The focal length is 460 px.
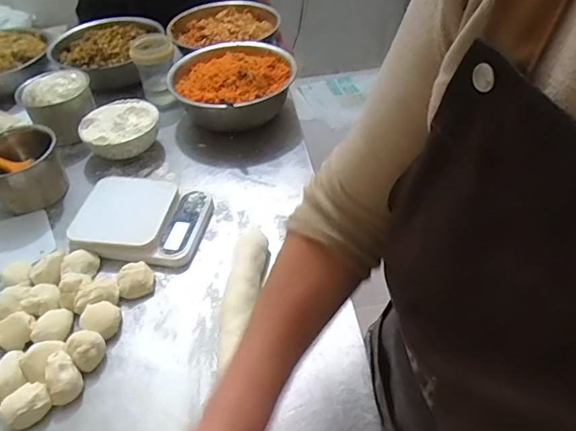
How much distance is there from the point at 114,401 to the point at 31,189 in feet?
1.266

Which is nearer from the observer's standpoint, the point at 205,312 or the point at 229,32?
the point at 205,312

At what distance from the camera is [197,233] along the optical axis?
676 millimetres

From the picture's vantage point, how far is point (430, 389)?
261 millimetres

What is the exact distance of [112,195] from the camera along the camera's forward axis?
71.1cm

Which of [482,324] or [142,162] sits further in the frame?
[142,162]

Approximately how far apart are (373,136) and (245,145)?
52.8 centimetres

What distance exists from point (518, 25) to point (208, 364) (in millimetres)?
486

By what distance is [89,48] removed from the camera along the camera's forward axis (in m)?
0.989

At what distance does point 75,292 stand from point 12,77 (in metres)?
0.641

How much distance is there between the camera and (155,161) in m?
0.839

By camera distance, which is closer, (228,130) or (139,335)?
(139,335)

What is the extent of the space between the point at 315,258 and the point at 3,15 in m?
2.157

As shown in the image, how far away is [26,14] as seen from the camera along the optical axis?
1.951 meters

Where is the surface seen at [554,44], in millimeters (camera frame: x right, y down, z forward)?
(106, -68, 183)

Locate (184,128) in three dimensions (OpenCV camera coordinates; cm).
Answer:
(-19.7, -16.7, 85.9)

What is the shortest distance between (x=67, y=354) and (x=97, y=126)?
1.439ft

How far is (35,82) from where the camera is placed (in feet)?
2.805

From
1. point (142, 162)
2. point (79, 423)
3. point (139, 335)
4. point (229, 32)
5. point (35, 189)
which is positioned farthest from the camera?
point (229, 32)

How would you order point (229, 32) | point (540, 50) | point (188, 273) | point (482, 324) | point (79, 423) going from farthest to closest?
point (229, 32) → point (188, 273) → point (79, 423) → point (482, 324) → point (540, 50)

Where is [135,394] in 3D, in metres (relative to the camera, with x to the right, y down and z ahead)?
(-0.177, 0.208, 0.530)

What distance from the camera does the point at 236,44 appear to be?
0.974 metres

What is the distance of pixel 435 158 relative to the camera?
9.43 inches
